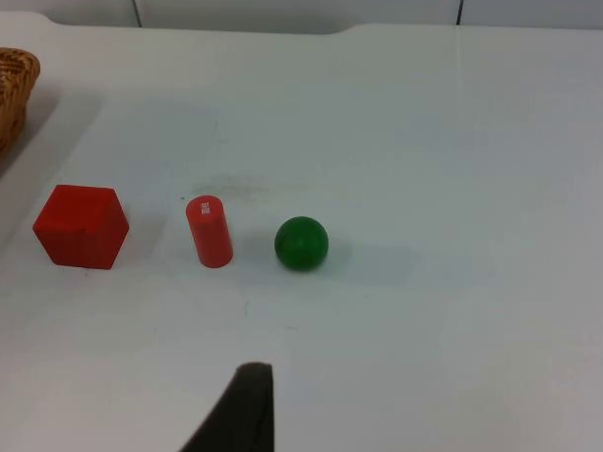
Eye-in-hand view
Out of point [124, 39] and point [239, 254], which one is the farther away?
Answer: Point [124, 39].
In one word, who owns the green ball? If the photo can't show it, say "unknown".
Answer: Unknown
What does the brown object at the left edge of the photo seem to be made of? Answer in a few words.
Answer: Woven wicker or similar
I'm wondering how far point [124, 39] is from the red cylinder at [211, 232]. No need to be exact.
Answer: 15 inches.
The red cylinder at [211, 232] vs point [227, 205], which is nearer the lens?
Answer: The red cylinder at [211, 232].
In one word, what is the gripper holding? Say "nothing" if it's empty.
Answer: Nothing
